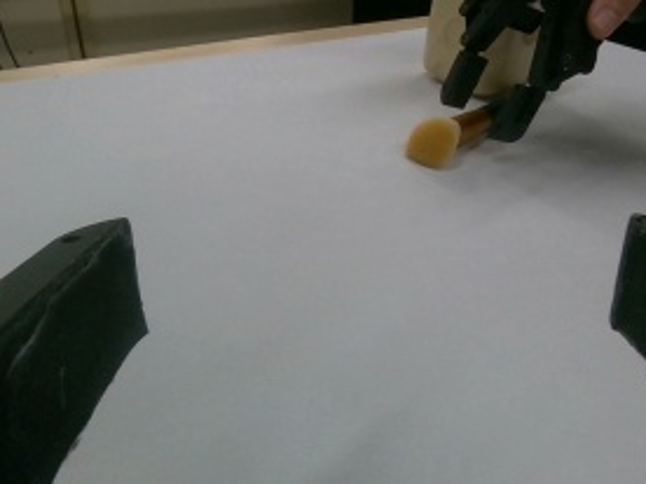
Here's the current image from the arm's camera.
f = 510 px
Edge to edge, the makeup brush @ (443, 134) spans twenty-three millimetres.
